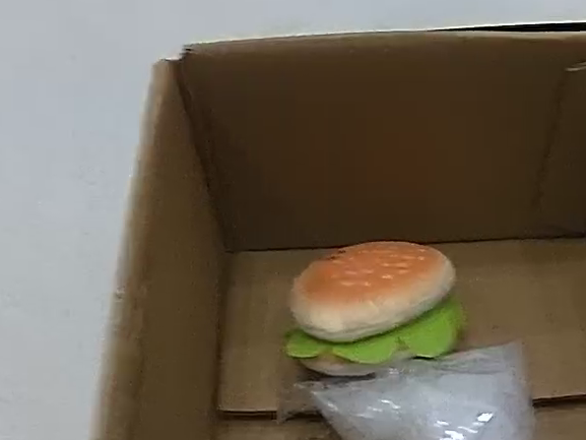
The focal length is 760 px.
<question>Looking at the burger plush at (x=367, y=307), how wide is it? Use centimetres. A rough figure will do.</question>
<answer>Approximately 5 cm.</answer>
